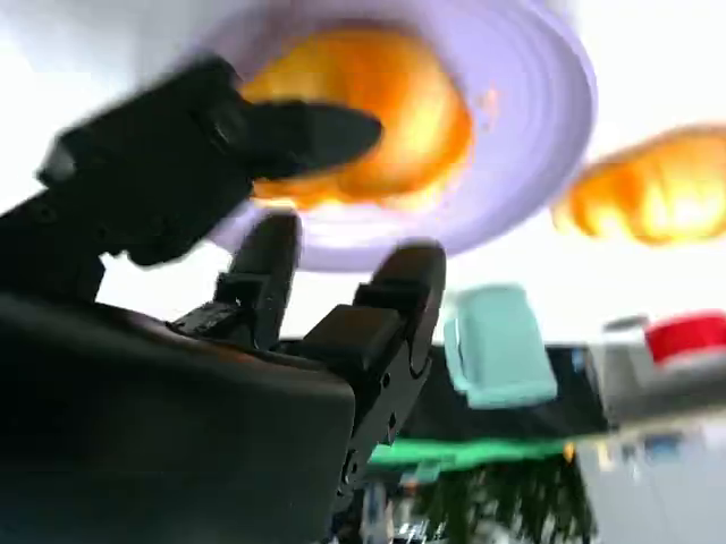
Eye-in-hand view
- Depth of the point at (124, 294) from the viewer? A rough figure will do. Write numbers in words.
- Thirty-four centimetres
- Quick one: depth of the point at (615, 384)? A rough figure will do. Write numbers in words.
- One hundred seventy-nine centimetres
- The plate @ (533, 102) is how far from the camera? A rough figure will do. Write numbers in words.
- Nineteen centimetres
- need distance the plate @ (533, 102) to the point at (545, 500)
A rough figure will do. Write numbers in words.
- Four hundred fourteen centimetres
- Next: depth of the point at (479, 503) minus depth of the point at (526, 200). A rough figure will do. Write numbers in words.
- Three hundred fifty-two centimetres
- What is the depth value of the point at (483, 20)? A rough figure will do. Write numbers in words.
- Sixteen centimetres
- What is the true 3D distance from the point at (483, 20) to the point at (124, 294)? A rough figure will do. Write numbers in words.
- Thirty-one centimetres
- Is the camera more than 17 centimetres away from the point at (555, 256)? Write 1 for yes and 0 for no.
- 1
